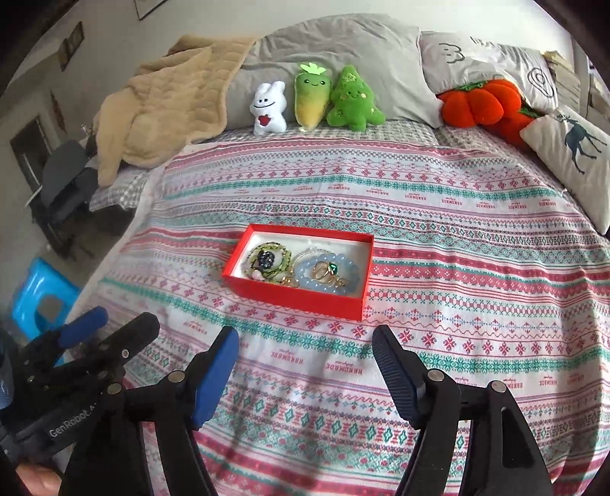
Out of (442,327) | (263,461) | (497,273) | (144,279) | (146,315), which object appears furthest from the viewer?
(144,279)

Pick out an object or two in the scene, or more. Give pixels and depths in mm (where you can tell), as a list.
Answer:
- red box (294, 298): 276 mm
- green beaded strand (284, 260)
- pale blue bead bracelet (311, 277)
- pillows (343, 42)

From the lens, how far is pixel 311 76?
512 mm

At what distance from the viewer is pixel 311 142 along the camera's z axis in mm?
487

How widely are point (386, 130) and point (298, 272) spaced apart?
0.54 m

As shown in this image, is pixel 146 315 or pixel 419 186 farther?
pixel 419 186

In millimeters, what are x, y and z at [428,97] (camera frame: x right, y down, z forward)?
(394, -549, 532)

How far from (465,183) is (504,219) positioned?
105 millimetres

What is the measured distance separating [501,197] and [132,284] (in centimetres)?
72.3

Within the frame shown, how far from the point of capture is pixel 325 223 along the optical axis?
36.1 centimetres

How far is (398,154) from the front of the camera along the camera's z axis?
16.49 inches

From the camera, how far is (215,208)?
1.409ft

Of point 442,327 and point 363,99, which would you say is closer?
point 442,327

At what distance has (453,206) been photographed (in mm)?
348

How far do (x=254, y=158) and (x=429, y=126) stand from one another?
59.3 cm

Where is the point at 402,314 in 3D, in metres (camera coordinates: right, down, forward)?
(0.116, 0.056, 0.266)

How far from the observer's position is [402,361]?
8.3cm

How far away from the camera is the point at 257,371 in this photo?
0.826 ft
